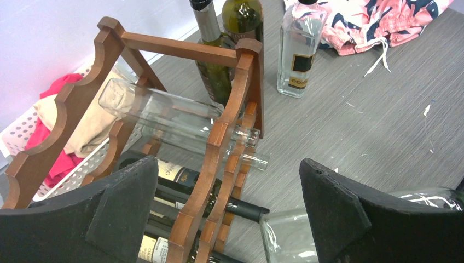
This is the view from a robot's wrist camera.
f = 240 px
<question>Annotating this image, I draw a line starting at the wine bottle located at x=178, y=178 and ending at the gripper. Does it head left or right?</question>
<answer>Right</answer>
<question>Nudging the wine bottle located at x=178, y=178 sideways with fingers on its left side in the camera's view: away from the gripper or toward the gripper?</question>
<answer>Toward the gripper</answer>
